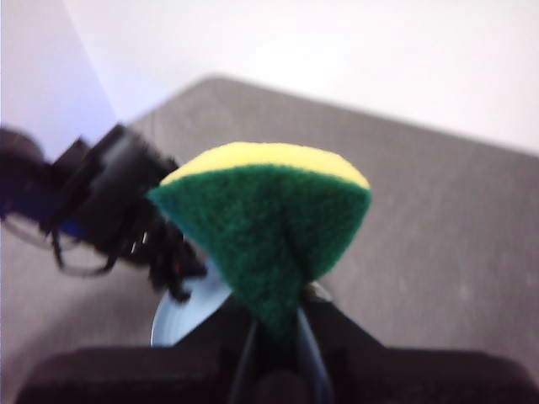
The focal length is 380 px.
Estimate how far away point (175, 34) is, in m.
1.001
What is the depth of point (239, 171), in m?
0.084
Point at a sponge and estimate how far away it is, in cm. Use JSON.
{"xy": [274, 210], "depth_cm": 8.8}
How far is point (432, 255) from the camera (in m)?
0.534
